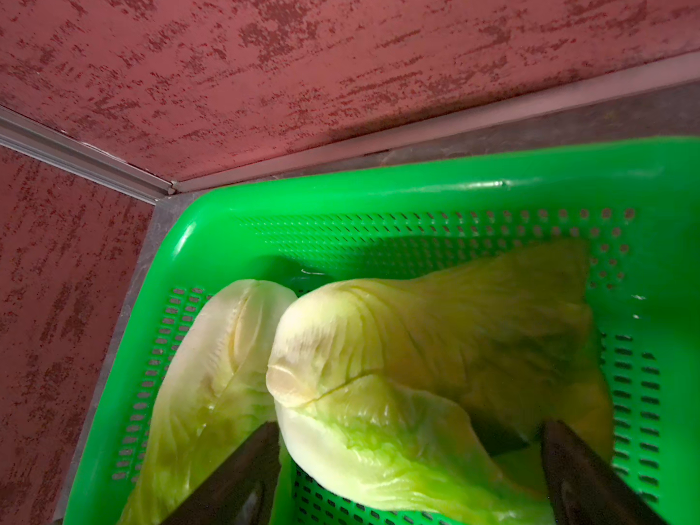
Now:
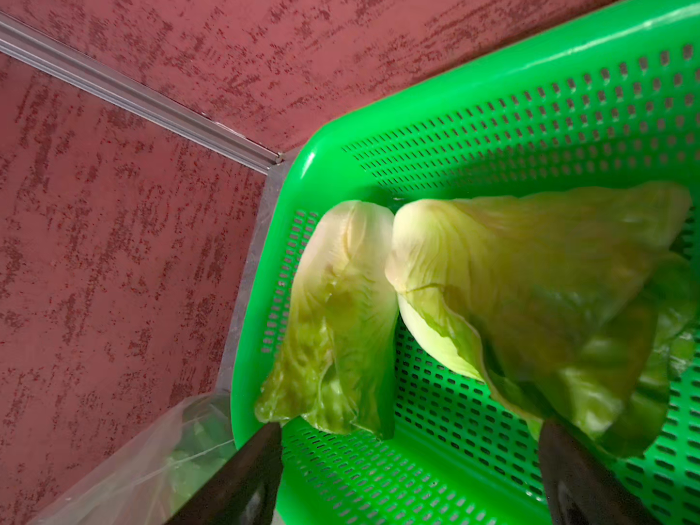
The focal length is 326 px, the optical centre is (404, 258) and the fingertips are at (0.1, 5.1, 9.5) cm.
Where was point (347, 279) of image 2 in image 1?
[230, 400]
